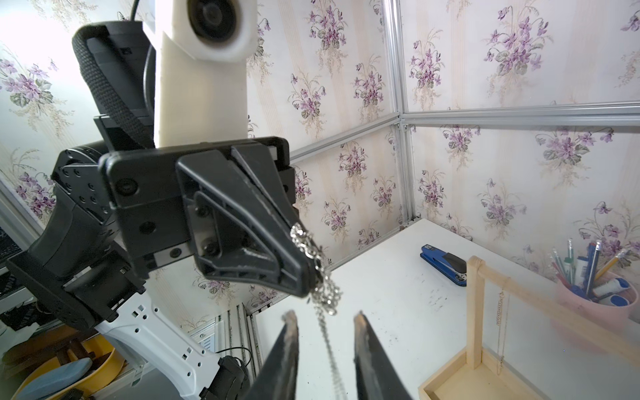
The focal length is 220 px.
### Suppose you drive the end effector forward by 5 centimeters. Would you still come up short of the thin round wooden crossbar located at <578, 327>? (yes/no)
yes

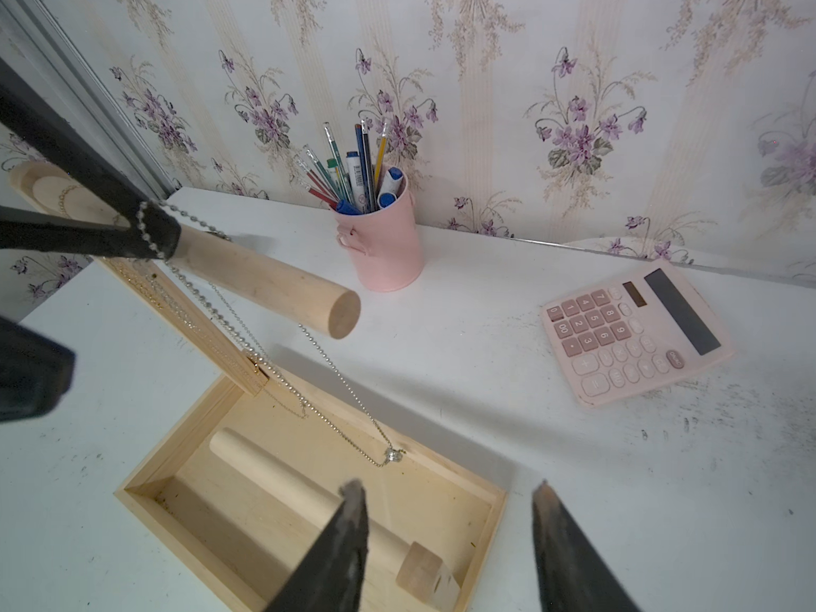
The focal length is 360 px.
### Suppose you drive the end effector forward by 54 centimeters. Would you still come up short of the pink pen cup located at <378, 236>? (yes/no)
no

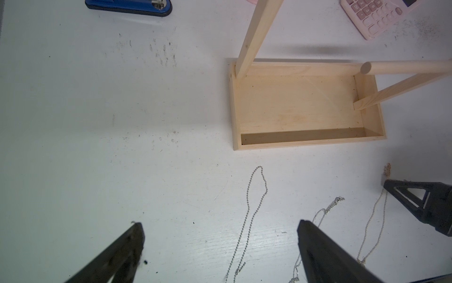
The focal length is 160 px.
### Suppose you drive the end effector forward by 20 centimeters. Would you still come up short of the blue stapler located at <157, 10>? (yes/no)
yes

